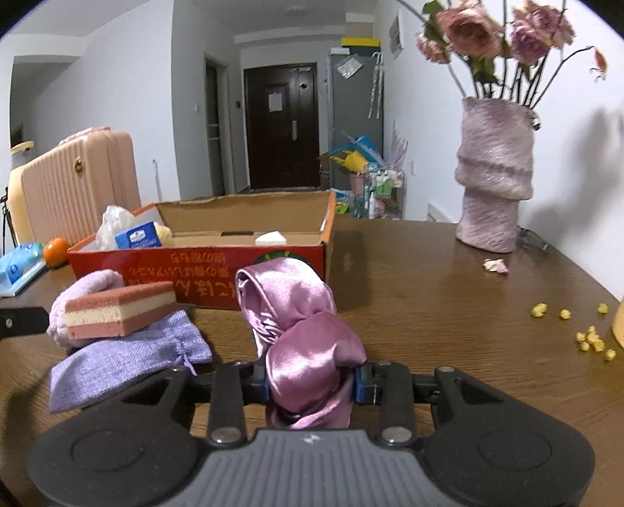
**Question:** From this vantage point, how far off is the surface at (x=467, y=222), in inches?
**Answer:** 16.3 inches.

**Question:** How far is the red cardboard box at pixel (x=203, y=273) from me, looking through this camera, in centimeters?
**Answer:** 26.0 centimeters.

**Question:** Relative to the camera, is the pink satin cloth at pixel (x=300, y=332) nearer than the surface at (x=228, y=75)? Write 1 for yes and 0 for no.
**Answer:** 1

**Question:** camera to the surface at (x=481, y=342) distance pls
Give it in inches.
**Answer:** 8.8 inches.

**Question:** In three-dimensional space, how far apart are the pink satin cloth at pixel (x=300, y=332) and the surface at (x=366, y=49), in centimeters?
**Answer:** 318.3 centimeters.

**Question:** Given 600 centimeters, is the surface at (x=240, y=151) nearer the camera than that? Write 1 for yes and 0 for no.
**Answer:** 1

